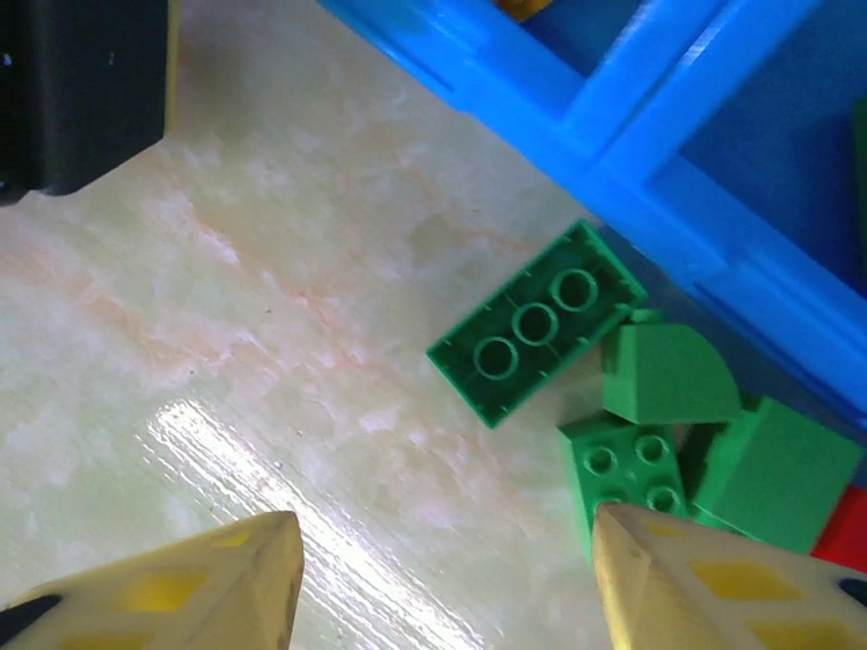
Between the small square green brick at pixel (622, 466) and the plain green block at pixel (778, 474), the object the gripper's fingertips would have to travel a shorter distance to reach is the small square green brick.
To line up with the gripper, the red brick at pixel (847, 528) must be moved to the left in this image.
